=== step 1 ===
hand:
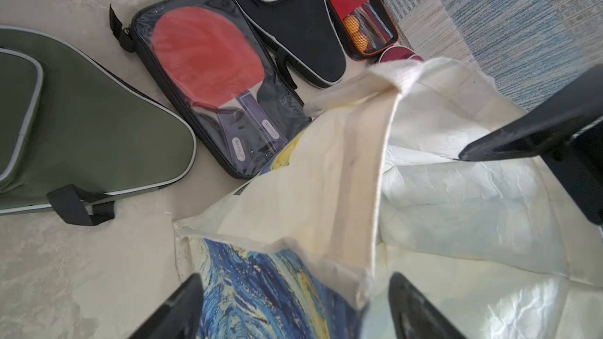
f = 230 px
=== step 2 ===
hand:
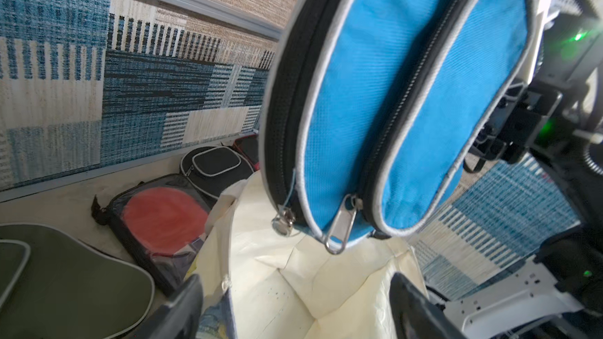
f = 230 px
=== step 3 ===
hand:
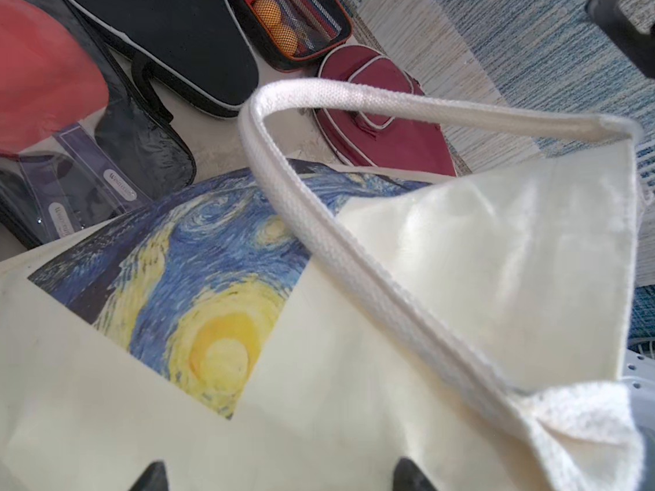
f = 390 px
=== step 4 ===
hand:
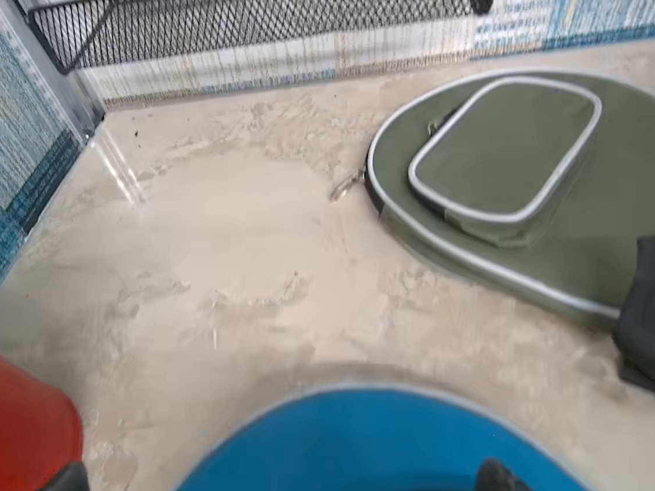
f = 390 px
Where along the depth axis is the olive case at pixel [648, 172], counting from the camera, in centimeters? 22.6 cm.
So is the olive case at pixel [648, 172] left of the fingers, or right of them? Right.
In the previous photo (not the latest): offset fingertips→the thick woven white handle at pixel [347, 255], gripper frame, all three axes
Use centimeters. 2.2 cm to the right, then 2.7 cm up, then 5.8 cm forward.
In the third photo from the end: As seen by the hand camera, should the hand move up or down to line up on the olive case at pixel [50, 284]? Down.
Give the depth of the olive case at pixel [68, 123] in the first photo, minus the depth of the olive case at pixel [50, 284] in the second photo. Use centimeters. -6.6 cm.
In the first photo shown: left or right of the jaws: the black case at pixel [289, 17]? Left.
